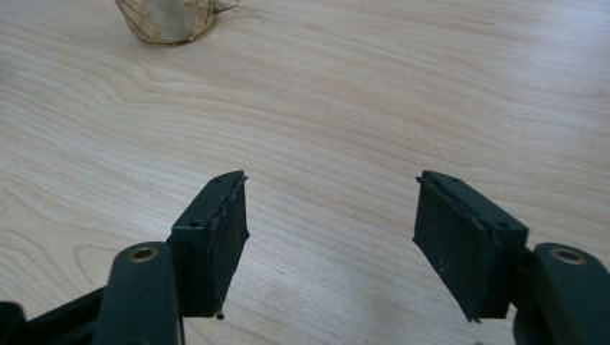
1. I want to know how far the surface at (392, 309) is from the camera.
About 0.129 m
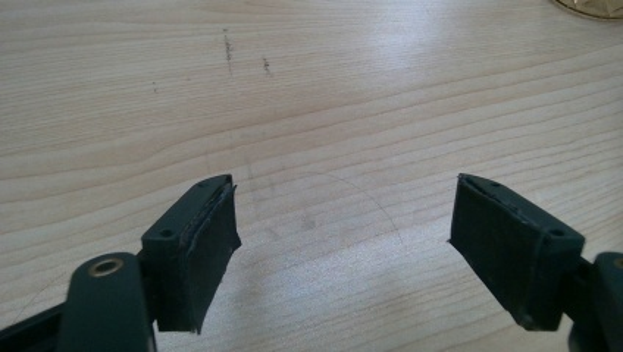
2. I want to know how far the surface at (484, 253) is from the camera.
About 0.085 m
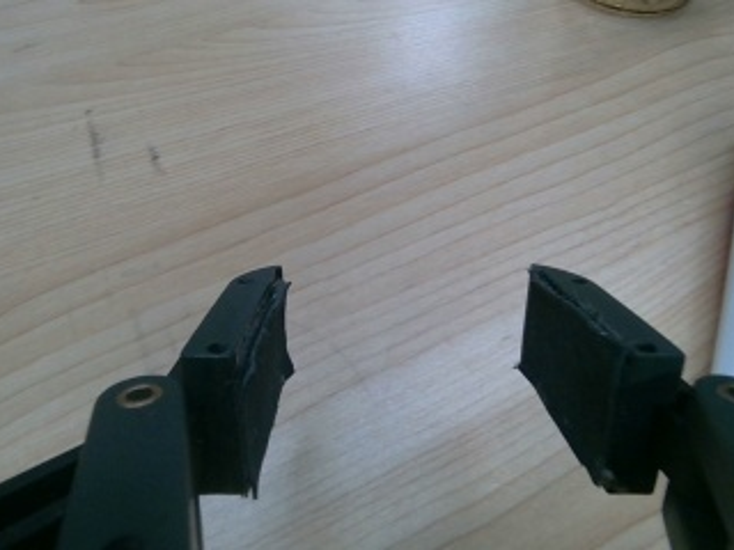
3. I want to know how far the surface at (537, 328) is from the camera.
About 0.097 m
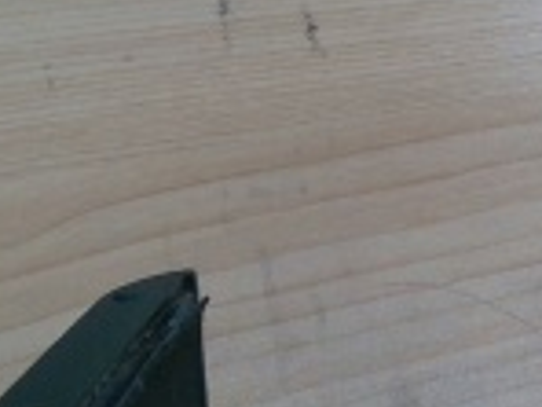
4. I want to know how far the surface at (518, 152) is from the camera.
About 0.176 m
